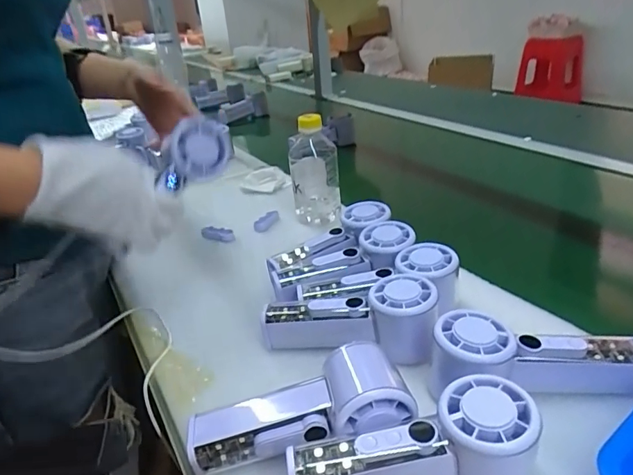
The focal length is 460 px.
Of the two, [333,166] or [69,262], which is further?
[333,166]

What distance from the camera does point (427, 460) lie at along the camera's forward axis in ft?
0.909

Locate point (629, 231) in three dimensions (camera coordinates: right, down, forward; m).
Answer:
(1.195, -0.022, 1.767)

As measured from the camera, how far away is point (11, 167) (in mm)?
367

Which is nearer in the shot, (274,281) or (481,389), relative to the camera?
(481,389)

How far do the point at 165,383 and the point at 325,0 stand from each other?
44.0cm

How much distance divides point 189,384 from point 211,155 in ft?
0.686

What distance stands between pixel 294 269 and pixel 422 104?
3.712 feet

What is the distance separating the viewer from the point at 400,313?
37.5 centimetres

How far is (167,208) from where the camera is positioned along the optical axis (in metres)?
0.425

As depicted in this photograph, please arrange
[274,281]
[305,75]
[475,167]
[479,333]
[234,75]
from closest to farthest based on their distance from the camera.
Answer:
[479,333] < [274,281] < [475,167] < [305,75] < [234,75]

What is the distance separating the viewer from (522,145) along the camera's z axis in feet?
2.969

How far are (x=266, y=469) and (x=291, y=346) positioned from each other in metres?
0.119

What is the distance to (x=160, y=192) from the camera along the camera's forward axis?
41.6cm

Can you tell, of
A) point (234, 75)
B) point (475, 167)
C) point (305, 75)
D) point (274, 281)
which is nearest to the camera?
point (274, 281)

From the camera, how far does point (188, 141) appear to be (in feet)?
1.428

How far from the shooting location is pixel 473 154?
1.044 meters

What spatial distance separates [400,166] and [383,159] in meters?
0.045

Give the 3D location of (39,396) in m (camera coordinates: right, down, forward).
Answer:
(-0.289, 0.166, 0.484)

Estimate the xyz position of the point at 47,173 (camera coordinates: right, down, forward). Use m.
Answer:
(-0.216, -0.051, 0.372)

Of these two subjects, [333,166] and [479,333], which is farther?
[333,166]

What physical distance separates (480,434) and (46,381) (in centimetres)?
42.7

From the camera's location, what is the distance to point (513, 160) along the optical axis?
1.119m
